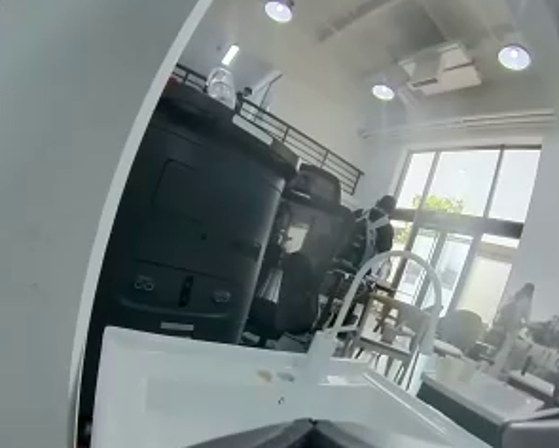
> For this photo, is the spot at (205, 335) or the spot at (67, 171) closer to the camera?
spot at (67, 171)
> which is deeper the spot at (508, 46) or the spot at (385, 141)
spot at (385, 141)
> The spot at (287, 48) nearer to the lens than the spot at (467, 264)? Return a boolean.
False
